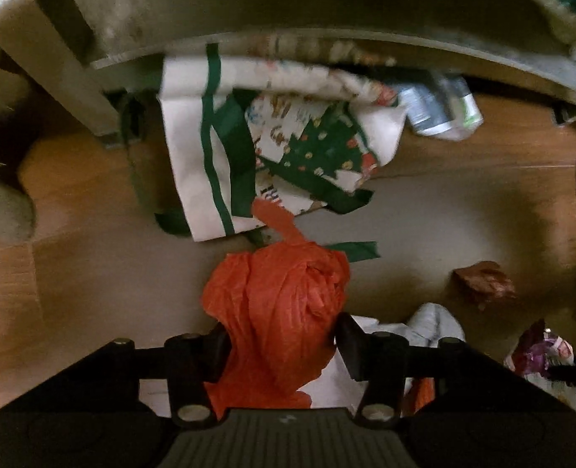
* **closer to camera (the orange bag at (277, 298) vs the point at (217, 191)):** The orange bag at (277, 298).
* **camera-nearest of the point at (107, 107) and the point at (441, 174):** The point at (107, 107).
* **the point at (211, 119) depth from viewpoint:** 158 millimeters.
* **the point at (73, 303) compared to the point at (448, 45), nearer:** The point at (448, 45).
